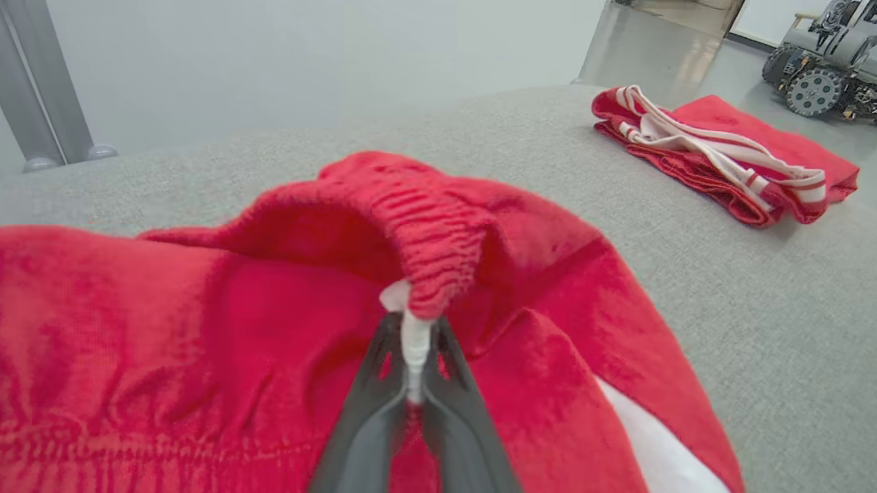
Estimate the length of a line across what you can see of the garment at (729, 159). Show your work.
Actual span ≈ 18.5 cm
Opposite edges: (596, 97), (828, 205)
Span in the image = √((828 − 596)² + (205 − 97)²) = 256 px
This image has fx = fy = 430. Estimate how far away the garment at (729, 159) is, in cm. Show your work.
Depth = focal length × actual span / span in the image = 430 × 18.5 / 256 = 31.1 cm
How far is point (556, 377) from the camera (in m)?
0.129
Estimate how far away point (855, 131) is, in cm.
198.4
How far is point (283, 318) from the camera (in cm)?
13.6
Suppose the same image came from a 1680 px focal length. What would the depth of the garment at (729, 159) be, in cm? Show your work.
Depth = focal length × actual span / span in the image = 1680 × 18.5 / 256 = 121.4 cm
